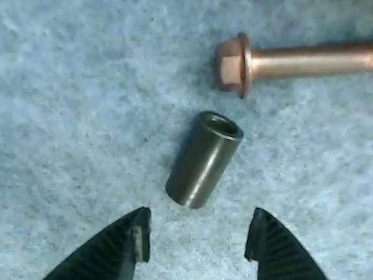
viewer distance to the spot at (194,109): 12.8cm
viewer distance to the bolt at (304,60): 10.9cm
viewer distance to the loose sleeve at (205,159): 12.6cm
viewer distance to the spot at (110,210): 15.1cm
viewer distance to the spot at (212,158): 12.5cm
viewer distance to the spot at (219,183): 14.3cm
